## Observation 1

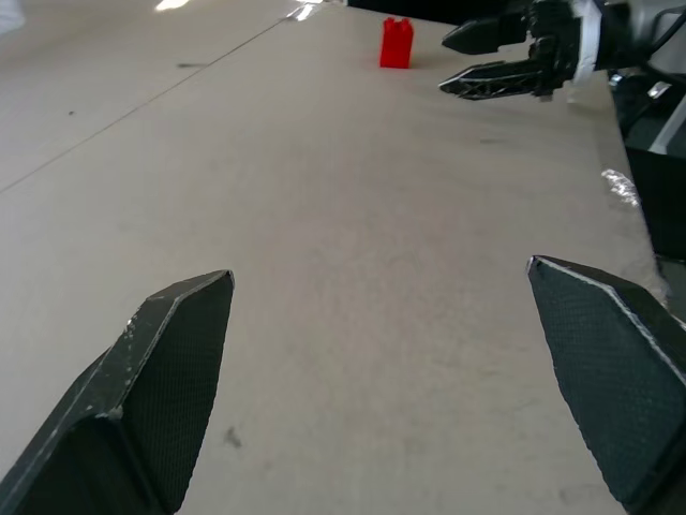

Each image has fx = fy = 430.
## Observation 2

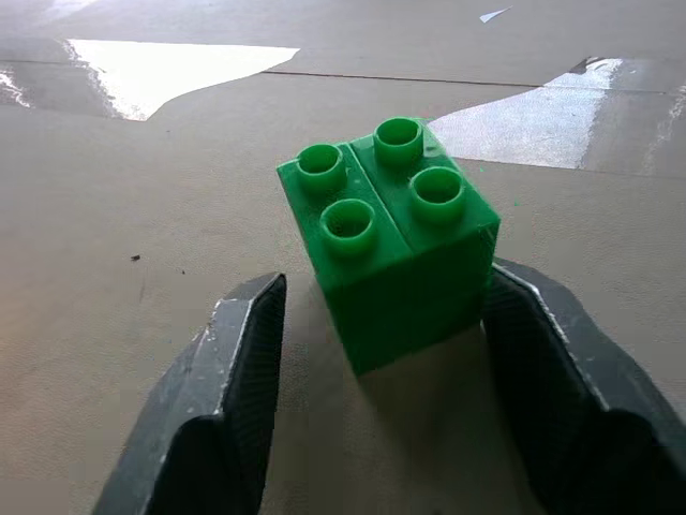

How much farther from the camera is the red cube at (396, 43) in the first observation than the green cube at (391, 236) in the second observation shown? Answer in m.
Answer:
0.322m
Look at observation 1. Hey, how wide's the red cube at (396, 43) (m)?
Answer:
0.031m
